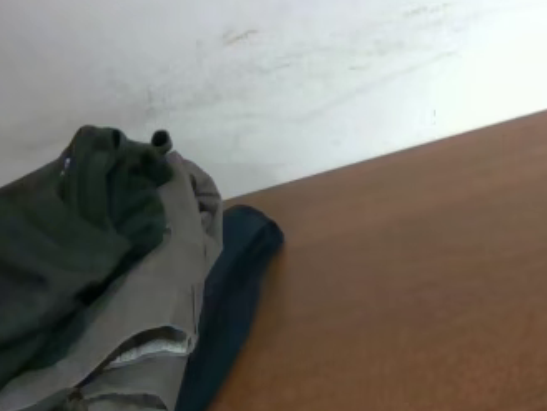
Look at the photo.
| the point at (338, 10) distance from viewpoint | 0.551 m |
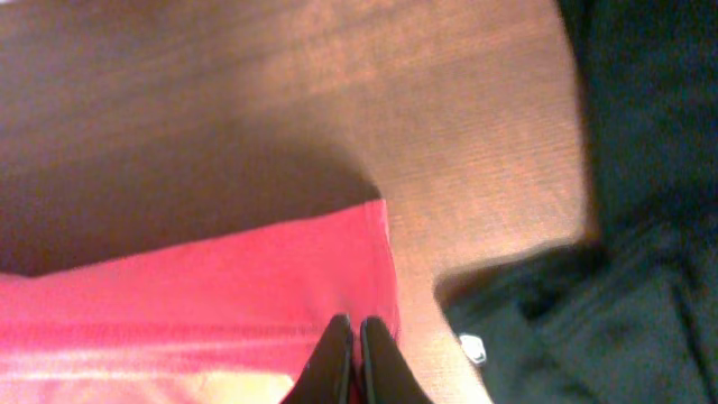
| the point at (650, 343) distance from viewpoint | 0.226 m |
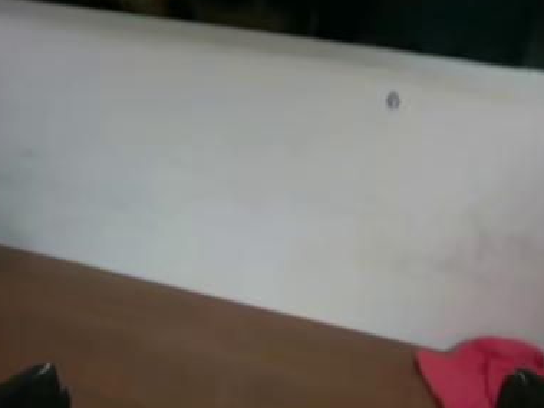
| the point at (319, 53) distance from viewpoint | 0.588 m |
